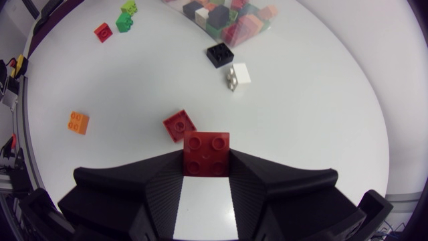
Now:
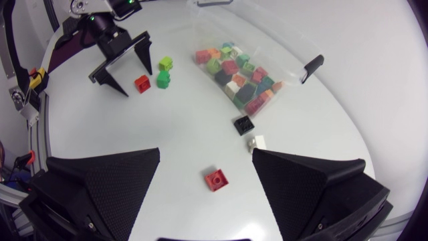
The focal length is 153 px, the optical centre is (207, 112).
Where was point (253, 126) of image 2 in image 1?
[231, 55]
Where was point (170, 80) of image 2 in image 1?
[132, 22]
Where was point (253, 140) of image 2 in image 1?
[231, 70]
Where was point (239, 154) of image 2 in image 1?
[215, 89]
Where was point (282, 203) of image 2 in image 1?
on the gripper
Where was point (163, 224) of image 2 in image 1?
hidden
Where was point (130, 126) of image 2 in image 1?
[90, 78]
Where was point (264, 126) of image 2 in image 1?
[249, 57]
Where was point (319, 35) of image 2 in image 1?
out of view
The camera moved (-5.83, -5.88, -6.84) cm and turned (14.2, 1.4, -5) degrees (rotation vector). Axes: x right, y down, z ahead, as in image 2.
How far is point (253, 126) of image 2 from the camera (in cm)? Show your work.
Match in image 1: (231, 55)
Lens distortion: too large to triangulate
Depth by eye ≈ 31.0 cm
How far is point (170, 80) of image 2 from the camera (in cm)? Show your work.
Match in image 1: (132, 22)
Lens distortion: too large to triangulate
Depth by eye ≈ 36.3 cm
